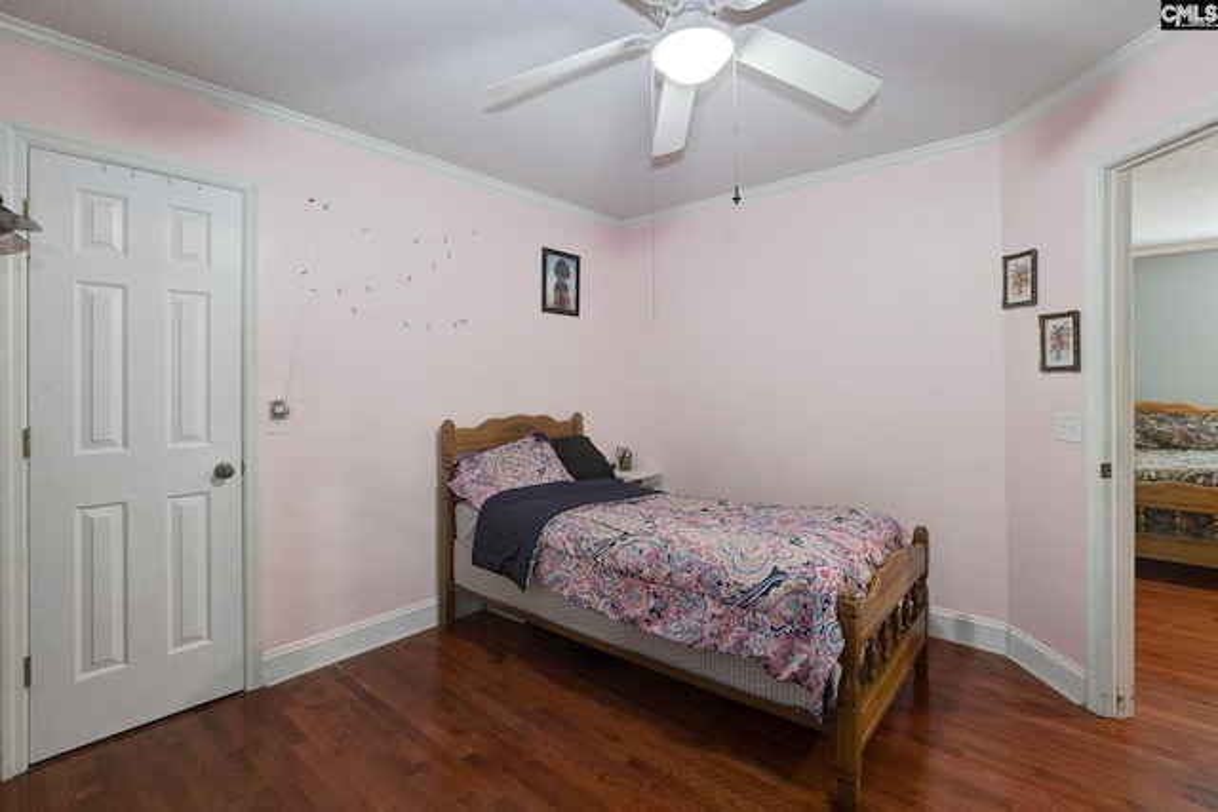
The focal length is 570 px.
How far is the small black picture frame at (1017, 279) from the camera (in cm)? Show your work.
Edge pixels: (1019, 251), (1019, 308)
Real span: about 27.1 cm
Span in the image = 308 - 251 = 57 px
Depth = focal length * real span / span in the image = 570 * 27.1 / 57 = 271.0 cm
